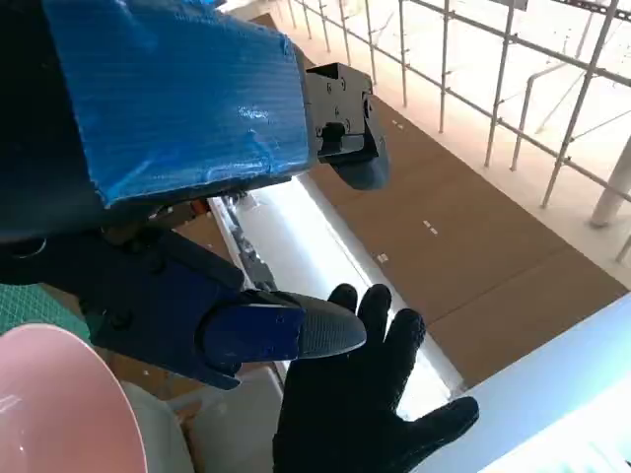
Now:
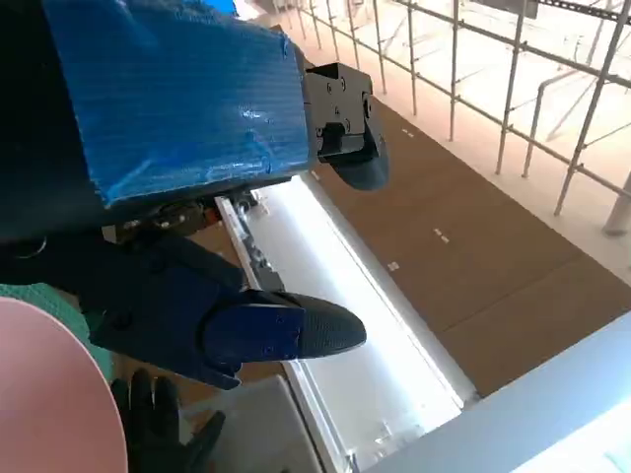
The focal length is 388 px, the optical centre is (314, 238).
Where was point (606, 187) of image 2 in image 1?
[592, 180]
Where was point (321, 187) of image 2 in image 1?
[312, 180]
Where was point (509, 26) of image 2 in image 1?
[499, 17]
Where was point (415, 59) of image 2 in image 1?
[406, 50]
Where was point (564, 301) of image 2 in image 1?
[550, 292]
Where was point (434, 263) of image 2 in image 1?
[423, 255]
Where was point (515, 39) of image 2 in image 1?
[505, 31]
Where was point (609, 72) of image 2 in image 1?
[597, 66]
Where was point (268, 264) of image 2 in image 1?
[257, 256]
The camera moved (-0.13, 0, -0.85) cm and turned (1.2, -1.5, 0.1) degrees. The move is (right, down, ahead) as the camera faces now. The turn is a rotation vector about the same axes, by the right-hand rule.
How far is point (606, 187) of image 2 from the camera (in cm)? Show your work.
Same point in image 1: (592, 180)
Lens distortion: small
Without the rotation = (592, 180) rotated by (-1.2, 1.5, -0.1) degrees = (607, 187)
Disparity in x = 607 − 606 = 1 px, too small to triangulate
Estimated depth ≈ 244.2 cm
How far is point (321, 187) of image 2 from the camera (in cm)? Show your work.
Same point in image 1: (312, 180)
Lens distortion: small
Without the rotation = (312, 180) rotated by (-1.2, 1.5, -0.1) degrees = (322, 188)
Disparity in x = 322 − 321 = 1 px, too small to triangulate
Estimated depth ≈ 281.9 cm
